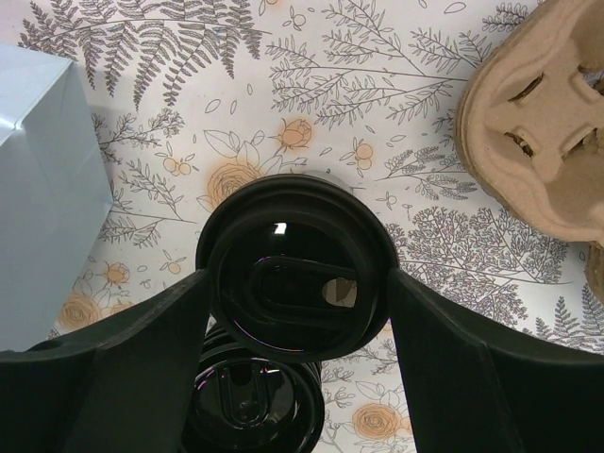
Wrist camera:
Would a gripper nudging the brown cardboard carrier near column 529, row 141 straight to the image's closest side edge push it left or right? right
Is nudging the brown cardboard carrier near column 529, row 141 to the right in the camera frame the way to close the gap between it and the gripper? no
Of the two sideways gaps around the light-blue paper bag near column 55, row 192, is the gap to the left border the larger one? no
